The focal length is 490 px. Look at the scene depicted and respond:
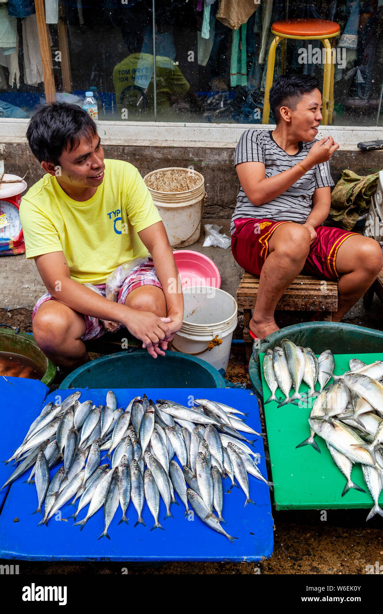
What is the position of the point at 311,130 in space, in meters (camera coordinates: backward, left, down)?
(-3.36, -0.82, -1.21)

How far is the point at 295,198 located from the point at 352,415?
1.79m

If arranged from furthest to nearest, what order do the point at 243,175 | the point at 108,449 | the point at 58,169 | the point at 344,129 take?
1. the point at 344,129
2. the point at 243,175
3. the point at 58,169
4. the point at 108,449

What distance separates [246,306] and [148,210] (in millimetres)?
960

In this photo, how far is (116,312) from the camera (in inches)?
108

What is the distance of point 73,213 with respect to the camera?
115 inches

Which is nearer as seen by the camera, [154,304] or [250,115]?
[154,304]

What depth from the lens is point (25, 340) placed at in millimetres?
3143

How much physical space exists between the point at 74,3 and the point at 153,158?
176 cm

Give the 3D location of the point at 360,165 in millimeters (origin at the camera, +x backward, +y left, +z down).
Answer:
(-4789, -1656, -1383)

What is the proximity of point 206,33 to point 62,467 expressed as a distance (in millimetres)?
4574

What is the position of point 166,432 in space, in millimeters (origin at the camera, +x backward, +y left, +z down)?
(-2305, 120, 593)

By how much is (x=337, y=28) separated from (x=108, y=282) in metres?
3.63

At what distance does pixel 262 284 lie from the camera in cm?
320

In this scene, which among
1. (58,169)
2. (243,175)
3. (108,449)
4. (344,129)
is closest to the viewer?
(108,449)

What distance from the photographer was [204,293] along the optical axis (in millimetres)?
3623

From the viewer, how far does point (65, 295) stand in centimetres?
279

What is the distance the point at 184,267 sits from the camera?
4172 millimetres

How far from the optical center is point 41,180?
115 inches

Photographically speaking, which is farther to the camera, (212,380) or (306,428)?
(212,380)

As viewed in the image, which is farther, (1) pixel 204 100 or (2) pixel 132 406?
(1) pixel 204 100

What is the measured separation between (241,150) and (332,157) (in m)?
1.67

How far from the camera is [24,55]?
5.22 m
